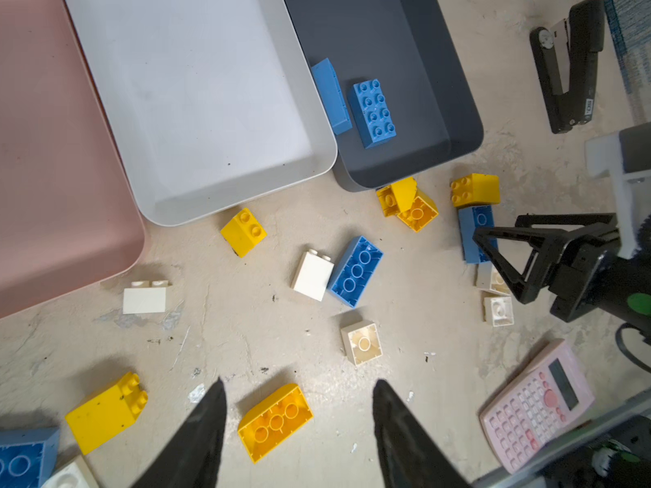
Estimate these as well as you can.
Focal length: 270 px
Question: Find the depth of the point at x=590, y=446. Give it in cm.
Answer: 39.7 cm.

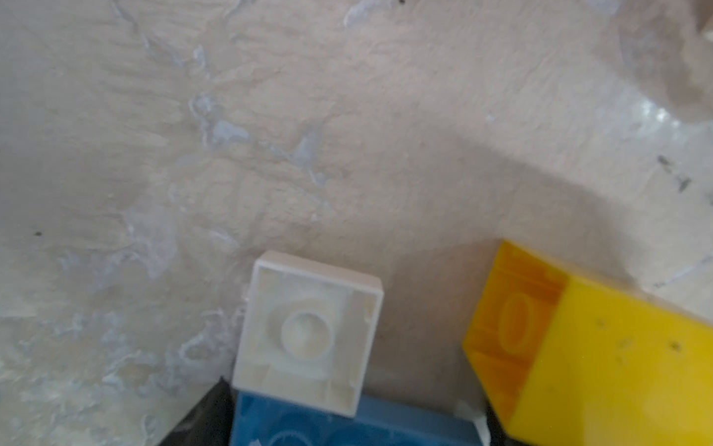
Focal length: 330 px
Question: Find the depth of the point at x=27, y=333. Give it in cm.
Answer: 9.9 cm.

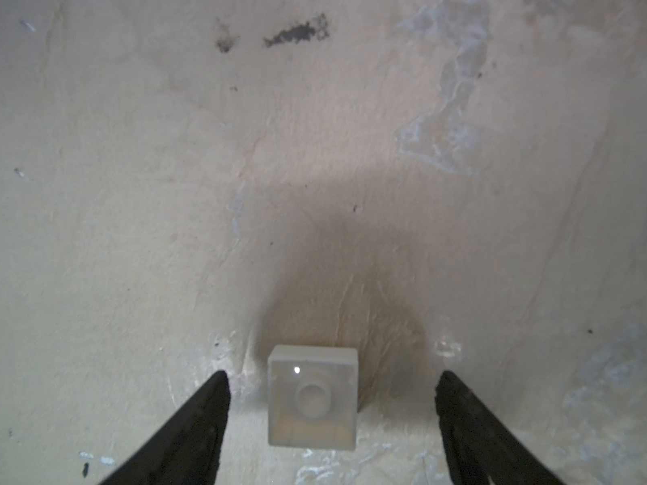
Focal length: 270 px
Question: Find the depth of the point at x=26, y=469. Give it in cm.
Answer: 12.7 cm.

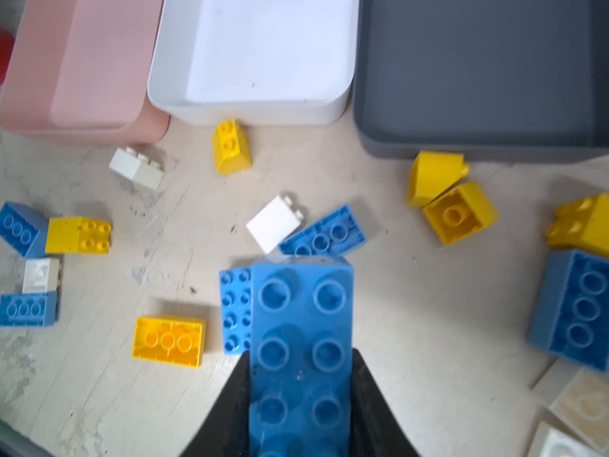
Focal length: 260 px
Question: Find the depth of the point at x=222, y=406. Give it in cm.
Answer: 6.8 cm.

